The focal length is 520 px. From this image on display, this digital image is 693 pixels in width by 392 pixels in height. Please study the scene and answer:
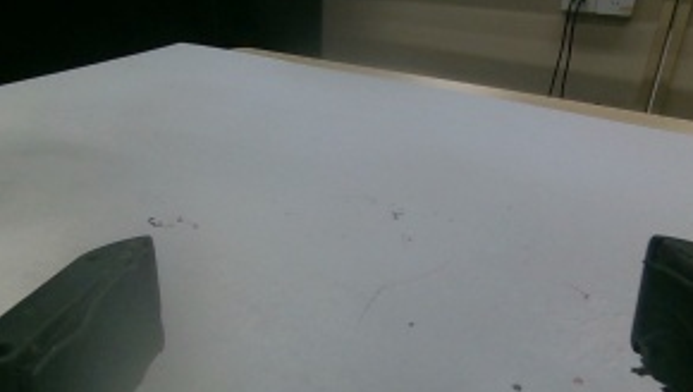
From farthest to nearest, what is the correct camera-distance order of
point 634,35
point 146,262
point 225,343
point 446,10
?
point 446,10 > point 634,35 > point 225,343 > point 146,262

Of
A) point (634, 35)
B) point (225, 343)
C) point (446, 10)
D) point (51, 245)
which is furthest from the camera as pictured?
point (446, 10)

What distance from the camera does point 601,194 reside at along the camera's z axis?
0.999 ft

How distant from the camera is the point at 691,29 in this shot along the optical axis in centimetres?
129.0

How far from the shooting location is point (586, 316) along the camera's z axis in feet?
0.687

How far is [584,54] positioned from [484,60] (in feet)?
0.922

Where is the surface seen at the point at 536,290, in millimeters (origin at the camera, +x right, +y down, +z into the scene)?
(84, 42, 226)

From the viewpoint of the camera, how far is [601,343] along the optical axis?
195 millimetres

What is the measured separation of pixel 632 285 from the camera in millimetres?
228

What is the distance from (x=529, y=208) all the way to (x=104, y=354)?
25.8cm

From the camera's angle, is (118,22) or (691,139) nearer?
(691,139)

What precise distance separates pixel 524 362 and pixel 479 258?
0.068 metres

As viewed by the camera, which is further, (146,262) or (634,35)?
(634,35)

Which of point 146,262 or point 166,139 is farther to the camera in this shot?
point 166,139

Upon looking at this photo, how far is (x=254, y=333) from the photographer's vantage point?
0.204m

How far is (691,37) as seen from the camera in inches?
51.02

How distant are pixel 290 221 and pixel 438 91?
0.264 m

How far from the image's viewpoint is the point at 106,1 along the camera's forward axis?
1.001 metres

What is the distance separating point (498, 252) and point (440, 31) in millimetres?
1476

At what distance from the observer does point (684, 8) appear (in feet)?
4.176

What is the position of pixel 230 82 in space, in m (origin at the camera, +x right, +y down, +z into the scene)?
(-0.118, -0.115, 0.537)

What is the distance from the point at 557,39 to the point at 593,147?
1.226m

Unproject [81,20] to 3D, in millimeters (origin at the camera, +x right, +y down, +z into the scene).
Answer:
(-486, -323, 972)
